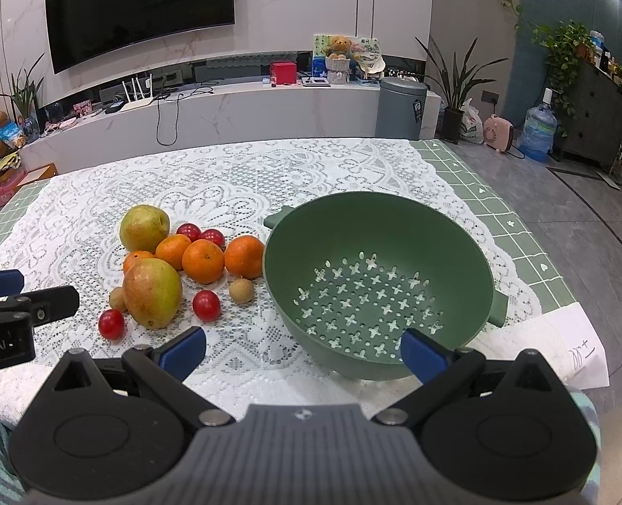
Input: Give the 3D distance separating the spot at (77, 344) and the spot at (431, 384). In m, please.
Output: 0.348 m
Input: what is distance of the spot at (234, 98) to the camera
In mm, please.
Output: 1423 mm
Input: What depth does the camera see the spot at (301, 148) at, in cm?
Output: 58.6 cm
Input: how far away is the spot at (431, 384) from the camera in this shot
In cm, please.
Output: 6.9 cm
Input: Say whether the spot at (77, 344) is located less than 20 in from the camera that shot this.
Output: Yes
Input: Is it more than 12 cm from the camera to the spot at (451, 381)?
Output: No
